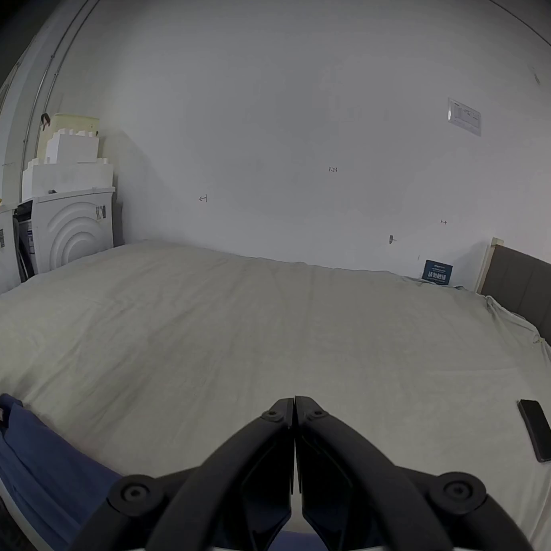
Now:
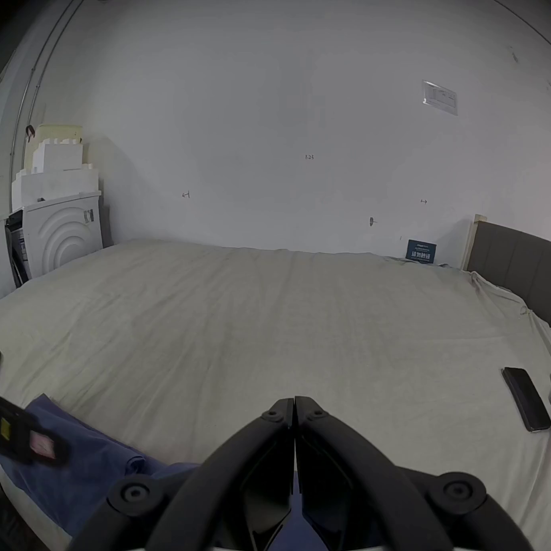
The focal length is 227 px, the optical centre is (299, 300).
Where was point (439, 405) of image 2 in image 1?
[463, 438]
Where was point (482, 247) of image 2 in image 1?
[498, 272]
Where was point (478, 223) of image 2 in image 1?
[495, 247]
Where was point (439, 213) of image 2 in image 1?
[457, 235]
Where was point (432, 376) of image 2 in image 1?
[456, 409]
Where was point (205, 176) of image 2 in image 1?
[225, 180]
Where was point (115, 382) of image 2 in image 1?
[133, 408]
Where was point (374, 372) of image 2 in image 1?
[404, 405]
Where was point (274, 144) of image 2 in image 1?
[297, 153]
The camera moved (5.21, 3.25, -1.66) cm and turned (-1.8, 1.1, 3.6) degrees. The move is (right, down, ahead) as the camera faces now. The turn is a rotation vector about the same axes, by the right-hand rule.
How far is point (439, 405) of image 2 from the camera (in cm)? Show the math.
In image 1: (463, 438)
Lens distortion: too large to triangulate
Depth by eye ≈ 28.2 cm
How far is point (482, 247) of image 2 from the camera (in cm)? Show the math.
In image 1: (498, 272)
Lens distortion: too large to triangulate
Depth by eye ≈ 88.7 cm
